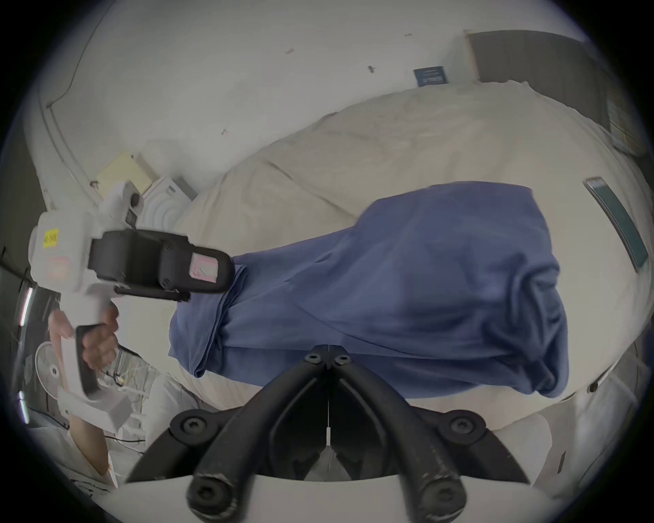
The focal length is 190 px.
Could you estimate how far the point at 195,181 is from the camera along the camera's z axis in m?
1.308

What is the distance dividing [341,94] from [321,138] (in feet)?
1.921

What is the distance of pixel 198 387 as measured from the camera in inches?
9.16

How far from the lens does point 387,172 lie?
267 mm

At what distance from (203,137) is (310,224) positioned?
1.391m

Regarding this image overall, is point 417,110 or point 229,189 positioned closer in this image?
point 417,110

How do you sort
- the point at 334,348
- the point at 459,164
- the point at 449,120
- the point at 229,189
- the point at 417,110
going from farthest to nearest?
1. the point at 229,189
2. the point at 417,110
3. the point at 449,120
4. the point at 459,164
5. the point at 334,348

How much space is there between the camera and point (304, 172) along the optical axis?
1.309ft

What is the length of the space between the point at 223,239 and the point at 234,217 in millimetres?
71

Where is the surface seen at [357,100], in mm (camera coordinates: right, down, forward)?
(166, -875, 803)

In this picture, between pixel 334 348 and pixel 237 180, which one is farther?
pixel 237 180

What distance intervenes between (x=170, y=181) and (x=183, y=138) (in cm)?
35.6

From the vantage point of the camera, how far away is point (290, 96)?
81.6 cm

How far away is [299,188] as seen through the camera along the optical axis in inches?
14.12

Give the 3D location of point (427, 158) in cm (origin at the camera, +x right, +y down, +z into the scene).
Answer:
(15.4, -15.8, 24.3)

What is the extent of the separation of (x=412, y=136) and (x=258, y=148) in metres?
1.124

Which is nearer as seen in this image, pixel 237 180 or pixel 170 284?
pixel 170 284

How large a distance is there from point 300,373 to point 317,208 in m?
0.254

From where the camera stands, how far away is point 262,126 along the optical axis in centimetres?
96.5

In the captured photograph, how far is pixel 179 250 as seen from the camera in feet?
0.371

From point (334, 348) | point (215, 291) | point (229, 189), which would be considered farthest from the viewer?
point (229, 189)

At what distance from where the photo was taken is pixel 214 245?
1.308 ft

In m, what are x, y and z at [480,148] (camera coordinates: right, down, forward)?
(0.241, -0.178, 0.206)
